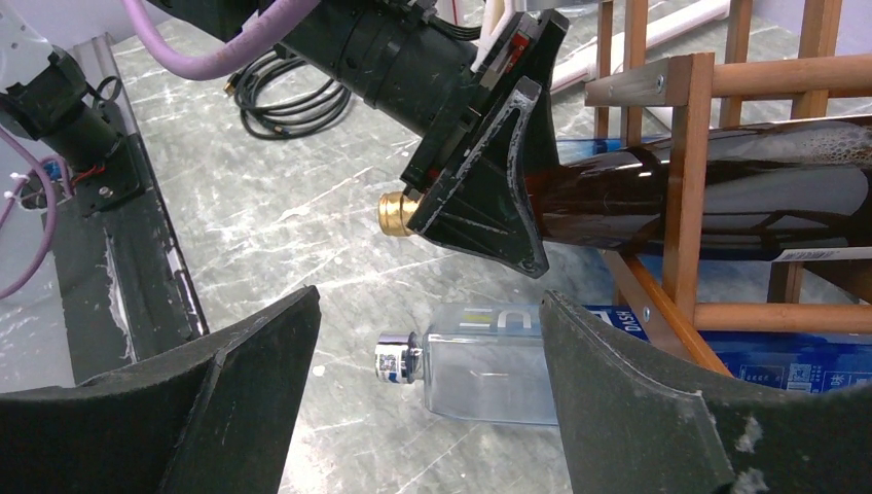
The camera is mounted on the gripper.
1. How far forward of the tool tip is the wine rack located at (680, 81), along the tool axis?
The along-axis distance from the fingertips to the wine rack works out to 8.7 centimetres.
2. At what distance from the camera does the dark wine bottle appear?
The range from the camera to the dark wine bottle is 21.6 centimetres.
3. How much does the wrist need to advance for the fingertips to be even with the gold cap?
Only counting the approach direction, the gold cap is forward of the fingertip plane by 11.5 centimetres.
